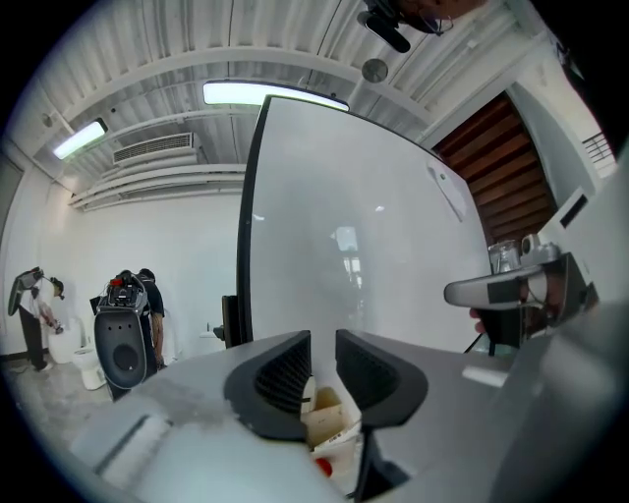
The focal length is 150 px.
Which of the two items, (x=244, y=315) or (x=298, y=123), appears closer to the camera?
(x=244, y=315)

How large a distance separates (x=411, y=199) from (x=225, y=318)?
511mm

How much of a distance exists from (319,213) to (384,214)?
0.163m

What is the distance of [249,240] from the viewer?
0.728 ft

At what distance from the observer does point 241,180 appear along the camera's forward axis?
1595 mm

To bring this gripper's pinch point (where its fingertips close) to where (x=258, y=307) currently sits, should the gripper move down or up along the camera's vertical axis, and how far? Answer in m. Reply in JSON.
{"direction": "down", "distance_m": 0.031}

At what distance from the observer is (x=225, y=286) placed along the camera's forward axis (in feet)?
5.390

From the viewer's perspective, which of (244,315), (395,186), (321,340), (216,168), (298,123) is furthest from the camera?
(216,168)

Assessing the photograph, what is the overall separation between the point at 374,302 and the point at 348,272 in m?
0.081

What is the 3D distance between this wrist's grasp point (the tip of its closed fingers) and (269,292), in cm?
13.5

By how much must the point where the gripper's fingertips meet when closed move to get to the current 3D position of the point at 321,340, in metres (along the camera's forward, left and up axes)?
(0.114, 0.002, -0.093)

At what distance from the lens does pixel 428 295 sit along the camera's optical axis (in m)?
0.322

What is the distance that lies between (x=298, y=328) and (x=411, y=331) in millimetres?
260

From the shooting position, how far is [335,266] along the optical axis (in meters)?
0.260

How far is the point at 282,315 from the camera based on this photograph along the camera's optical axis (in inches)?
8.45

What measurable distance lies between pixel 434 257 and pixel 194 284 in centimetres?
222.8

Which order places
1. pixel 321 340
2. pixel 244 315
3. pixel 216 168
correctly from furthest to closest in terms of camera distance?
1. pixel 216 168
2. pixel 321 340
3. pixel 244 315

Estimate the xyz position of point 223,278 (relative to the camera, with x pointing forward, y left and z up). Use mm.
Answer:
(1652, 1177, -334)

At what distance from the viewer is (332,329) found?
234 mm

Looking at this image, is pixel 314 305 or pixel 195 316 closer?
pixel 314 305

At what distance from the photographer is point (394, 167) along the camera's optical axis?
0.389m

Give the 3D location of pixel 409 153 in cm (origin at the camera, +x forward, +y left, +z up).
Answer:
(45.2, -34.6, 37.4)

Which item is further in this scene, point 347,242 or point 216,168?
point 216,168

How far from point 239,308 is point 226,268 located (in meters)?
1.820

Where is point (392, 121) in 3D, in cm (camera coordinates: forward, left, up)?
(121.1, -81.6, 143.5)

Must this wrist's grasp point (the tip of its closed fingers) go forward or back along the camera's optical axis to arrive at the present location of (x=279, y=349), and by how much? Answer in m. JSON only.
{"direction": "back", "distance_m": 0.035}

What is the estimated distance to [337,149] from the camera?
12.95 inches
